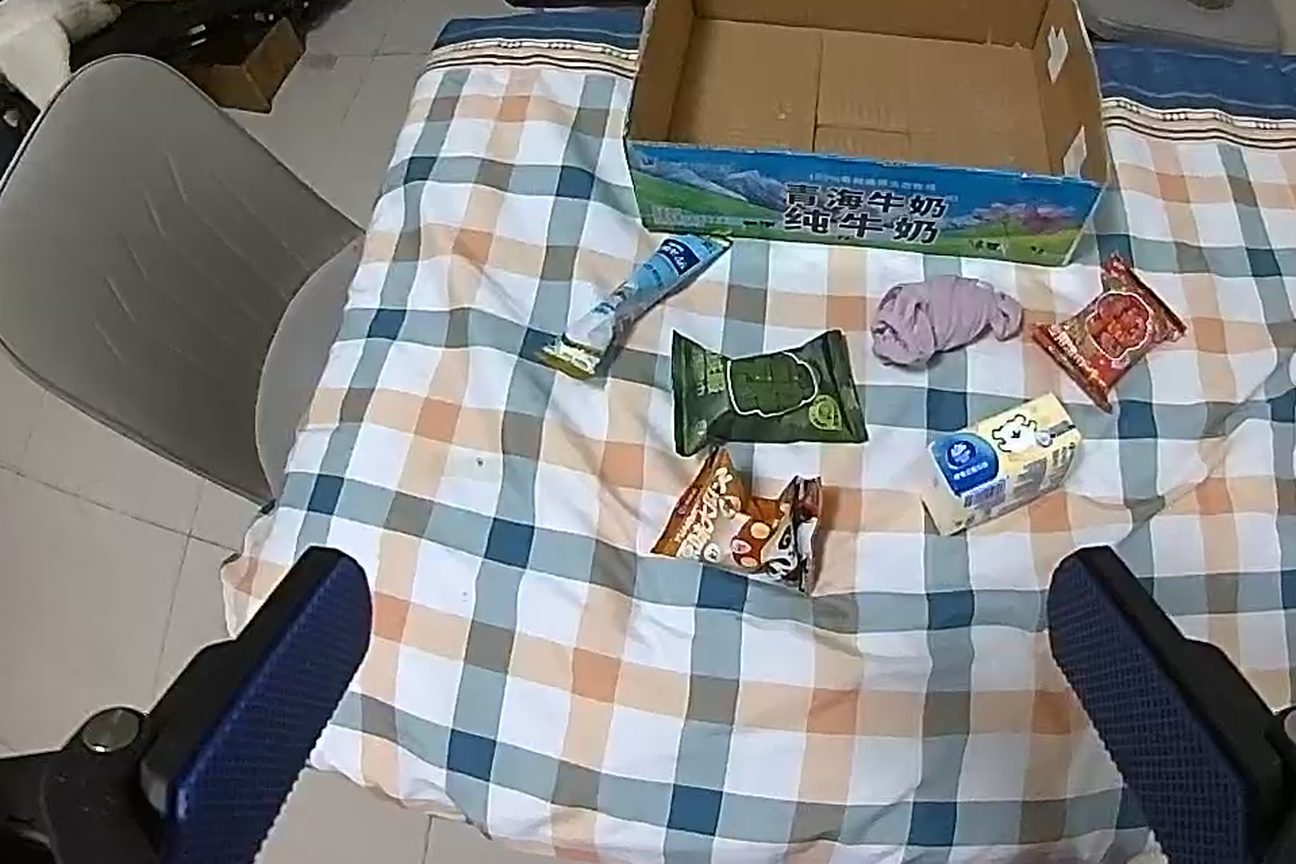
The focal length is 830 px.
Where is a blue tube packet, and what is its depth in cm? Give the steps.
Location: (630, 304)
Edges: (561, 372), (713, 239)
Size in pixels = √((713 − 561)² + (372 − 239)²) = 202 px
Actual size ≈ 13.8 cm
Depth = focal length × actual size / size in pixels = 830 × 13.8 / 202 = 56.7 cm
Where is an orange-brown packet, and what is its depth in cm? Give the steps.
Location: (737, 523)
Edges: (680, 498), (812, 531)
Size in pixels = √((812 − 680)² + (531 − 498)²) = 136 px
Actual size ≈ 8.2 cm
Depth = focal length × actual size / size in pixels = 830 × 8.2 / 136 = 50.0 cm
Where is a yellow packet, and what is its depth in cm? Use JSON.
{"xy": [1007, 461], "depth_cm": 46.4}
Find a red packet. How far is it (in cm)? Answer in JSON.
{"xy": [1110, 327], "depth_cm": 53.3}
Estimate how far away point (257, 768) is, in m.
0.073
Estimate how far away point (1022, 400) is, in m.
0.518
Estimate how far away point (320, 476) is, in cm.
50.1
